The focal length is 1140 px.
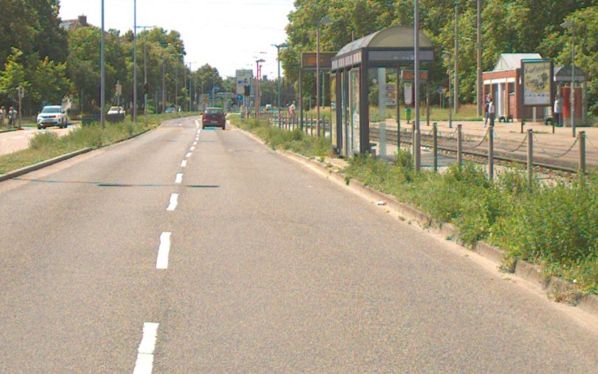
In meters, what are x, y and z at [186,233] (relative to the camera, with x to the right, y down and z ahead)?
(-1.34, 0.53, 13.68)

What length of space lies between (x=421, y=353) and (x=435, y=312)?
1525mm

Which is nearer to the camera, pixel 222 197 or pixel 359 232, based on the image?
pixel 359 232

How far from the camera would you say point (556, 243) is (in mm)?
10525

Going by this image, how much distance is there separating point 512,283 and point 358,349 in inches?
125

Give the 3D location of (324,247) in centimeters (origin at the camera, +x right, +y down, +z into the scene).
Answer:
(27, 62, 1256)

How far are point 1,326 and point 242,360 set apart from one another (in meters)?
1.97

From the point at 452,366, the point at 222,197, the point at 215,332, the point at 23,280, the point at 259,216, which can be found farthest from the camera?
the point at 222,197

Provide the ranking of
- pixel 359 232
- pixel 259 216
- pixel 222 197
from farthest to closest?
pixel 222 197 → pixel 259 216 → pixel 359 232

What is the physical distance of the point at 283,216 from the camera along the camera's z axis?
625 inches

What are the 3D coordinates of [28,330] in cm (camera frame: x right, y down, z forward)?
(-184, 93, 779)

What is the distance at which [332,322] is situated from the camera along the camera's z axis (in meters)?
8.26

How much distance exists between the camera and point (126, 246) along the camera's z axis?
40.5 feet

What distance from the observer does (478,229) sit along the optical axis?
41.8ft

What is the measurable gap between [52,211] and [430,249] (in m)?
6.15

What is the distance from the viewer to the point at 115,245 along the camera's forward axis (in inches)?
483

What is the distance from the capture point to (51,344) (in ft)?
24.3

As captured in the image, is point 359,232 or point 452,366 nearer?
point 452,366

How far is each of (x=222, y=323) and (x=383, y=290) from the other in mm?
2090

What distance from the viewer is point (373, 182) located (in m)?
20.6

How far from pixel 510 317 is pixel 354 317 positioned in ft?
3.79

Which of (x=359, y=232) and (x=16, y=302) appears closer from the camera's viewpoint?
(x=16, y=302)

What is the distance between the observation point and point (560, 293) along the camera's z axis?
9.58 metres
